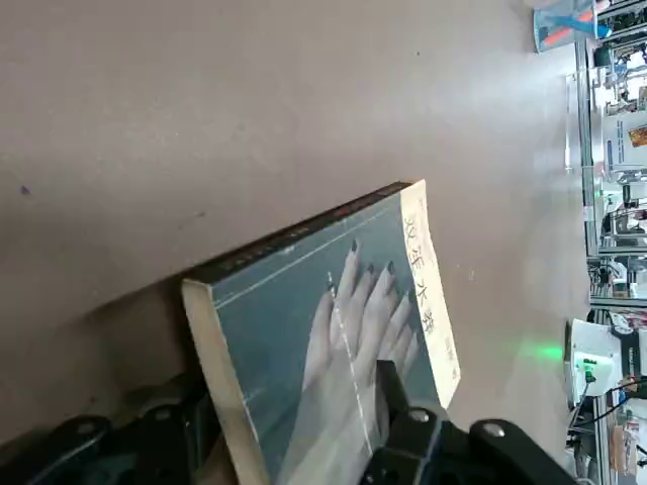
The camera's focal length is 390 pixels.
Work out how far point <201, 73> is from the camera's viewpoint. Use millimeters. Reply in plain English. The camera is separated from point <201, 73> by 154 mm.
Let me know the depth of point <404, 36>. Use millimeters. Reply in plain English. From the viewpoint of this photo, point <404, 36> is 301 mm away.
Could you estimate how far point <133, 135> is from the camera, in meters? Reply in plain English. In this image, the depth of point <133, 135> is roughly 0.133 m.
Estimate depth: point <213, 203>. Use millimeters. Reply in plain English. Measured from the camera, point <213, 203> is 158 mm away.
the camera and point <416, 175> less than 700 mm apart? Yes
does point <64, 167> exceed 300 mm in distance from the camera No
